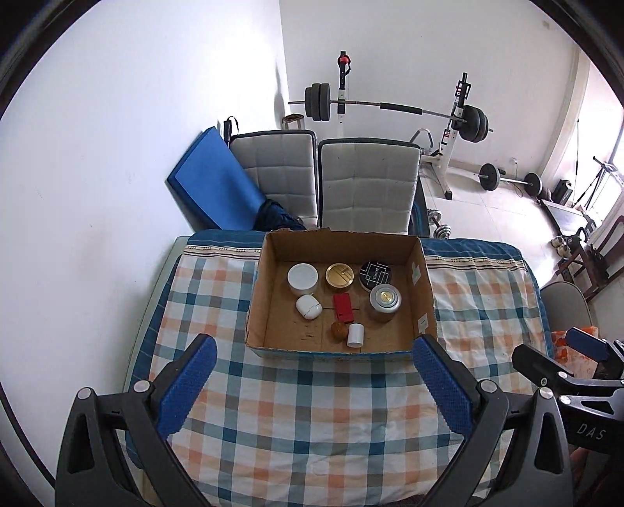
(1) What's the depth to the black patterned tin at (375, 274)? Give it in m. Just the number.
Solution: 0.51
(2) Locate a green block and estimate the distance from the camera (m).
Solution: No green block in this image
(3) small white cylinder visible? Write 1 for yes and 0 for no.
Solution: 1
(4) How far away does the red block at (343, 306) sit from the point where this was shot? Give it in m. Just the number.
Solution: 0.50
